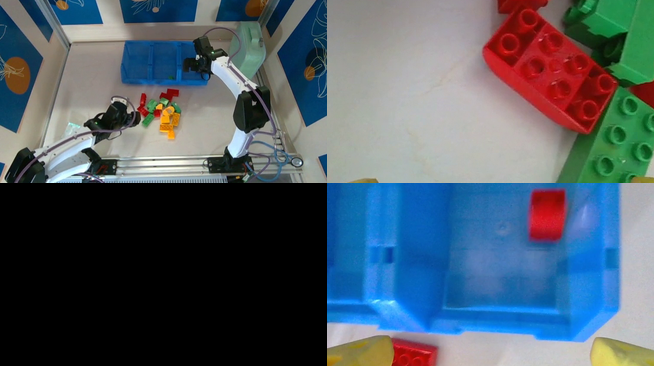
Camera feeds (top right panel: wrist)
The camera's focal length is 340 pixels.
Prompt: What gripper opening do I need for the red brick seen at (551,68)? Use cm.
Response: 4 centimetres

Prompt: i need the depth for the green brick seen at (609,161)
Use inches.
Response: 6 inches

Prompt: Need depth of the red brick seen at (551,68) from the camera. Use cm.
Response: 16 centimetres

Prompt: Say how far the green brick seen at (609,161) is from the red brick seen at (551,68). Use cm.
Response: 5 centimetres

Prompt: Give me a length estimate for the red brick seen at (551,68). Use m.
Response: 0.06 metres

